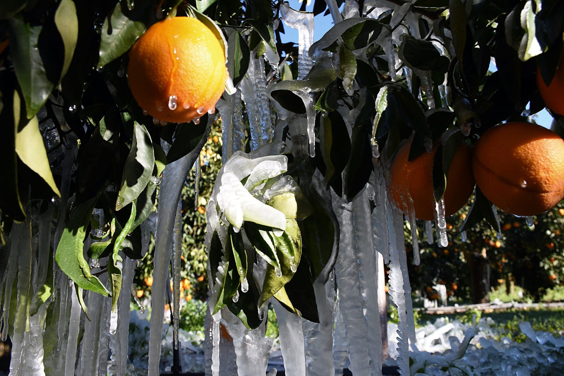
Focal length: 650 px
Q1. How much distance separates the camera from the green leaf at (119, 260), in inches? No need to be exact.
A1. Roughly 20 inches.

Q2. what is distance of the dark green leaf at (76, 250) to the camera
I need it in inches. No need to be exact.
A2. Roughly 19 inches.

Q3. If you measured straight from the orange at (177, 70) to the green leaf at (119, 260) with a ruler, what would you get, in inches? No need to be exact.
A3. Roughly 6 inches.

